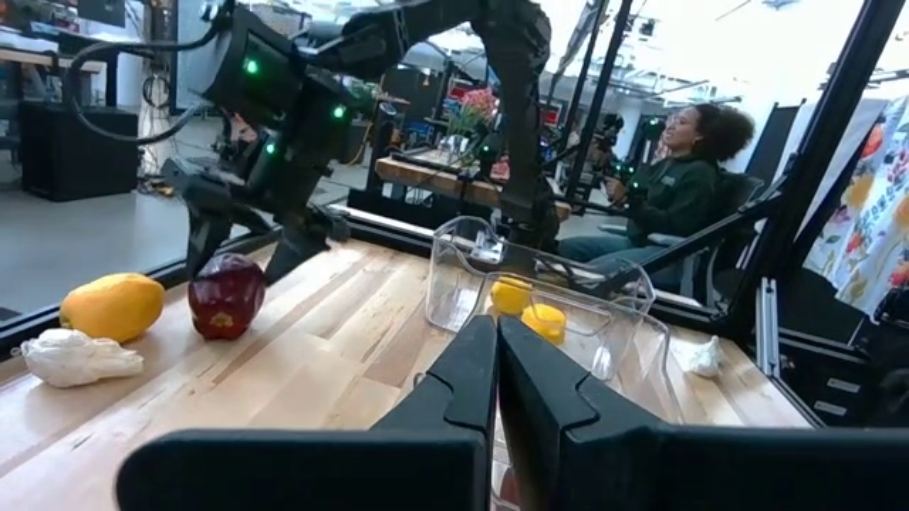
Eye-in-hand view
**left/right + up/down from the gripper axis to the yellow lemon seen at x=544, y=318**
9.1 centimetres to the right, then 19.5 centimetres down

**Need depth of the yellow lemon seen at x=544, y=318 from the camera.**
54.2 centimetres

